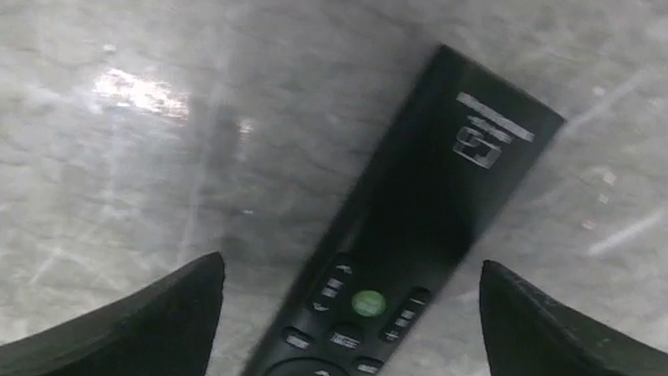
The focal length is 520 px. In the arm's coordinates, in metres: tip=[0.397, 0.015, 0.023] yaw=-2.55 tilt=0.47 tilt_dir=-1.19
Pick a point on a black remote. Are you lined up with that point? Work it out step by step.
Black remote: pixel (466, 137)
Where the gripper would land: (350, 269)
Offset right in the picture ≈ 0.030 m
Offset up in the picture ≈ 0.040 m
Picture right, in the arm's axes = (cos(yaw), sin(yaw)) = (cos(-2.55), sin(-2.55)) = (-0.830, -0.558)
Picture up, in the arm's axes = (-sin(yaw), cos(yaw)) = (0.558, -0.830)
Move = offset right × picture right + offset up × picture up = 0.030 × (-0.830, -0.558) + 0.040 × (0.558, -0.830) = (-0.003, -0.050) m
New position = tip + move = (0.397, 0.015) + (-0.003, -0.050) = (0.394, -0.035) m
Length of the move = √((-0.003)² + (-0.050)²) = 0.050 m
Lined up (within 0.02 m)? 0.050 ≥ 0.02, so no
